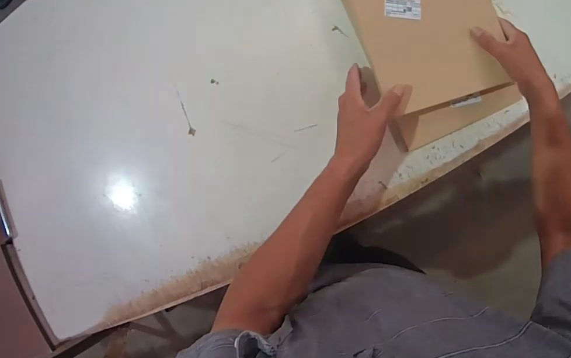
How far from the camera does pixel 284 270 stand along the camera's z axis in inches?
17.36

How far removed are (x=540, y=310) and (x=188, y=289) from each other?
533 millimetres

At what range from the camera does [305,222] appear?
0.449 metres

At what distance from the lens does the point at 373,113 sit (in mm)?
464

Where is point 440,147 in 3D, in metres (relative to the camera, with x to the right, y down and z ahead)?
(0.257, -0.047, 0.564)

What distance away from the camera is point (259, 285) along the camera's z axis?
44.0 cm

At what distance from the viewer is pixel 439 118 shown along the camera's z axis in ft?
1.799

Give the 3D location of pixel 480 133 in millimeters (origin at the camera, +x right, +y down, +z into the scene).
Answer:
(336, -70, 561)

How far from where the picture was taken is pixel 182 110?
0.625 metres

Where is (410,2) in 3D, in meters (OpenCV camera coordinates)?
(0.195, -0.279, 0.500)

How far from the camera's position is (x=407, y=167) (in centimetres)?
57.4

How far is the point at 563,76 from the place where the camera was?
1.732ft

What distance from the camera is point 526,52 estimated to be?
0.432 metres
